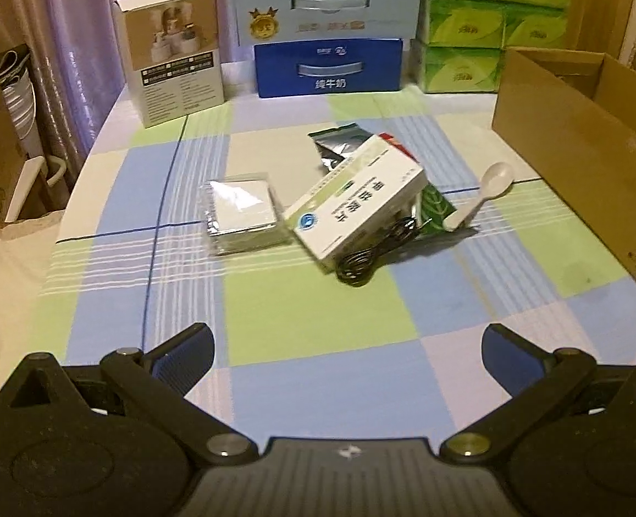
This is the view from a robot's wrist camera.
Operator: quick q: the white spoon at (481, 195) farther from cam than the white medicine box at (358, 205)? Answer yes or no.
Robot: yes
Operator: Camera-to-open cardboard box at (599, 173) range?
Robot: It's about 35.1 centimeters away.
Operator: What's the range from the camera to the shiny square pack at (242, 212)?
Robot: Estimated at 37.7 centimeters.
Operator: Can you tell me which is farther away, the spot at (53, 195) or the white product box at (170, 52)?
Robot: The spot at (53, 195) is farther.
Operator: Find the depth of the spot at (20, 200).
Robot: 100.1 centimeters or so.
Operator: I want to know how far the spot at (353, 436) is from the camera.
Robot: Close to 26.0 centimeters.
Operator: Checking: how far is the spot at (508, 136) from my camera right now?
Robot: Depth: 50.1 centimeters.
